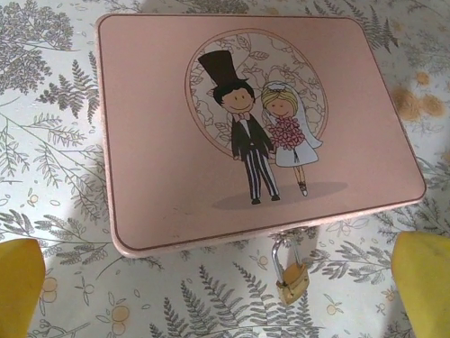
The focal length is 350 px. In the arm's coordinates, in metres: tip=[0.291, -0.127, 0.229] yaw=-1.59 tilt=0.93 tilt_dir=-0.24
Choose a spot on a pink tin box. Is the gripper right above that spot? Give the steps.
Pink tin box: pixel (252, 126)
Spot straight below the gripper: (143, 279)
Error right in the image ≈ 0.065 m
Error up in the image ≈ 0.101 m
Image right, in the arm's axes = (cos(yaw), sin(yaw)) = (cos(-1.59), sin(-1.59)) = (-0.019, -1.000)
Image up, in the arm's axes = (-sin(yaw), cos(yaw)) = (1.000, -0.019)
Move = error right × image right + error up × image up = 0.065 × (-0.019, -1.000) + 0.101 × (1.000, -0.019) = (0.100, -0.067) m
New position = tip + move = (0.291, -0.127) + (0.100, -0.067) = (0.391, -0.194) m
Length of the move = √(0.100² + (-0.067)²) = 0.120 m
Lined up (within 0.02 m)? 0.120 ≥ 0.02, so no
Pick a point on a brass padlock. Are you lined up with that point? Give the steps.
Brass padlock: pixel (292, 279)
Spot straight below the gripper: (143, 279)
Error right in the image ≈ 0.117 m
Error up in the image ≈ -0.002 m
Image right, in the arm's axes = (cos(yaw), sin(yaw)) = (cos(-1.59), sin(-1.59)) = (-0.019, -1.000)
Image up, in the arm's axes = (-sin(yaw), cos(yaw)) = (1.000, -0.019)
Move = error right × image right + error up × image up = 0.117 × (-0.019, -1.000) + (-0.002) × (1.000, -0.019) = (-0.004, -0.117) m
New position = tip + move = (0.291, -0.127) + (-0.004, -0.117) = (0.287, -0.244) m
Length of the move = √((-0.004)² + (-0.117)²) = 0.117 m
Lined up (within 0.02 m)? 0.117 ≥ 0.02, so no
